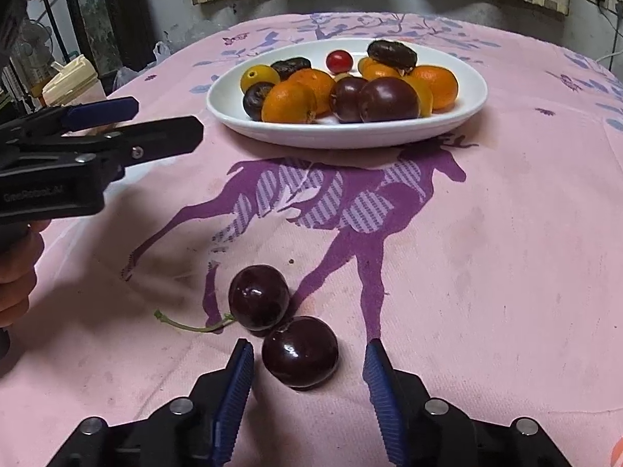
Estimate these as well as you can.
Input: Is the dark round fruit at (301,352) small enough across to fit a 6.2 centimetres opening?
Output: Yes
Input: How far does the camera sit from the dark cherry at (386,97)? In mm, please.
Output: Around 168 millimetres.
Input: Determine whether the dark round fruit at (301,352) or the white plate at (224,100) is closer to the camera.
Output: The closer one is the dark round fruit.
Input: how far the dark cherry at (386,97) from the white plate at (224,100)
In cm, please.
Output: The distance is about 16.3 centimetres.
